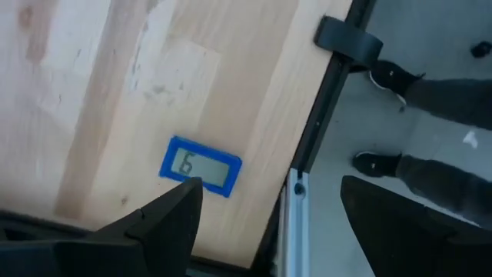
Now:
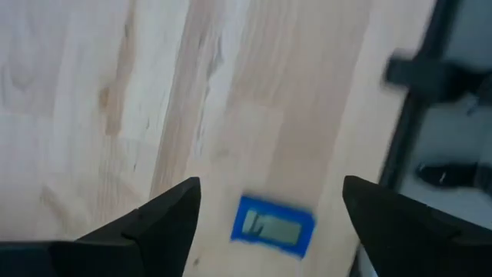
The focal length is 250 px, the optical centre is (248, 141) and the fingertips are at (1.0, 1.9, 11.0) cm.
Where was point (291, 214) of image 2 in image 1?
[219, 158]
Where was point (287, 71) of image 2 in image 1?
[228, 16]
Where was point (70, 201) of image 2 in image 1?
out of view
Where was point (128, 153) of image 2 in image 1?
[53, 82]
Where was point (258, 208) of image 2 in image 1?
[188, 148]
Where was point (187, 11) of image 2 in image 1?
out of view
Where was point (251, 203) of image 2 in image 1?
[182, 143]
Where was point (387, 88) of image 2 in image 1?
[316, 49]
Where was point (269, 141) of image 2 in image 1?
[205, 84]
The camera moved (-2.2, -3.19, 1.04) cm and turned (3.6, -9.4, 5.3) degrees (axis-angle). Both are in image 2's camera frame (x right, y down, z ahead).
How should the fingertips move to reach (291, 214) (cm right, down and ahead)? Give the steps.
Same point in image 1: (219, 158)
Lens distortion: small
With the camera's turn undone = (219, 158) rotated by (-3.6, 9.4, -5.3) degrees = (262, 174)
Parallax in y = 174 - 214 = -40 px
Pixels from centre = 174 - 141 = 33 px
Depth = (focal length · move down - pixels from centre · move ahead) / parallax = (250 · (-3.19) - 33 · 1.04) / (-40) = (-797.5 - 34.32) / (-40) = -831.82 / (-40) = 20.8 cm
Right of the camera = (x - centre x) · depth / focal length = (291 - 248) · 20.8 / 250 = 3.6 cm
Down from the camera = (y - centre y) · depth / focal length = (214 - 141) · 20.8 / 250 = 6.1 cm
From the fingertips = (right, down, depth) - fingertips = (3.6, 6.1, 20.8) - (1.0, 1.9, 11.0) = (2.6, 4.2, 9.8) cm
Between the fingers? no
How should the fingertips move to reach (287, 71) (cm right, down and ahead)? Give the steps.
Same point in image 1: (228, 16)
Lens distortion: small
With the camera's turn undone = (228, 16) rotated by (-3.6, 9.4, -5.3) degrees = (259, 36)
Parallax in y = 36 - 71 = -35 px
Pixels from centre = 36 - 141 = -105 px
Depth = (focal length · move down - pixels from centre · move ahead) / parallax = (250 · (-3.19) - (-105) · 1.04) / (-35) = (-797.5 - (-109.2)) / (-35) = -688.3 / (-35) = 19.7 cm
Right of the camera = (x - centre x) · depth / focal length = (287 - 248) · 19.7 / 250 = 3.1 cm
Down from the camera = (y - centre y) · depth / focal length = (71 - 141) · 19.7 / 250 = -5.5 cm
From the fingertips = (right, down, depth) - fingertips = (3.1, -5.5, 19.7) - (1.0, 1.9, 11.0) = (2.1, -7.4, 8.7) cm
Between the fingers? no
